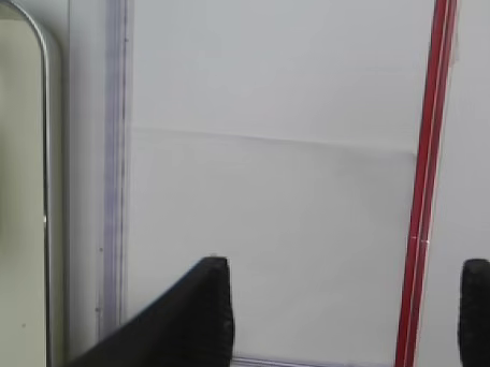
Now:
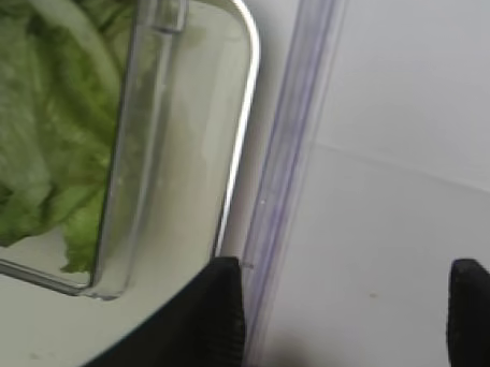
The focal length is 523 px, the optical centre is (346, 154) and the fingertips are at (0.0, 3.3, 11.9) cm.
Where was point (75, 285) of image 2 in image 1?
out of view
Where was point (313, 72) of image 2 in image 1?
[118, 61]
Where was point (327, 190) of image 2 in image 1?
[152, 167]
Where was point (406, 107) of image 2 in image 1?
[206, 79]
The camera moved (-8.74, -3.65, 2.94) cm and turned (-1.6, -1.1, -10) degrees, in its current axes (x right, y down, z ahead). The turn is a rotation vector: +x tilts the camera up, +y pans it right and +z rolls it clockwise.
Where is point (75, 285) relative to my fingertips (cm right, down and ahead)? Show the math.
Match in image 1: out of view, so can't triangulate
Depth ≈ 22.4 cm
Right of the camera = (x − centre x) × depth ÷ focal length = (75 − 346) × 22.4 ÷ 523 = -11.6 cm
Down from the camera = (y − centre y) × depth ÷ focal length = (285 − 154) × 22.4 ÷ 523 = 5.6 cm
From the fingertips = (right, down, depth) − fingertips = (-11.6, 5.6, 22.4) − (0.0, 3.3, 11.9) = (-11.6, 2.3, 10.5) cm
Between the fingers? no
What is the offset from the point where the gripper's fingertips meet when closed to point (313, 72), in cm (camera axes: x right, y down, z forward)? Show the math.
Match in image 1: (118, 61)
Lens distortion: small
Without the rotation = (118, 61) rotated by (1.6, 1.1, 10) degrees = (149, 9)
Parallax in x = 149 − 313 = -164 px
Pixels from centre = 149 − 346 = -197 px
Depth = (focal length × move right − pixels from centre × move ahead) ÷ parallax = (523 × (-8.74) − (-197) × 2.94) ÷ (-164) = (-4571.02 − (-579.18)) ÷ (-164) = -3991.84 ÷ (-164) = 24.3 cm
Right of the camera = (x − centre x) × depth ÷ focal length = (313 − 346) × 24.3 ÷ 523 = -1.5 cm
Down from the camera = (y − centre y) × depth ÷ focal length = (72 − 154) × 24.3 ÷ 523 = -3.8 cm
From the fingertips = (right, down, depth) − fingertips = (-1.5, -3.8, 24.3) − (0.0, 3.3, 11.9) = (-1.5, -7.1, 12.4) cm
Between the fingers? no
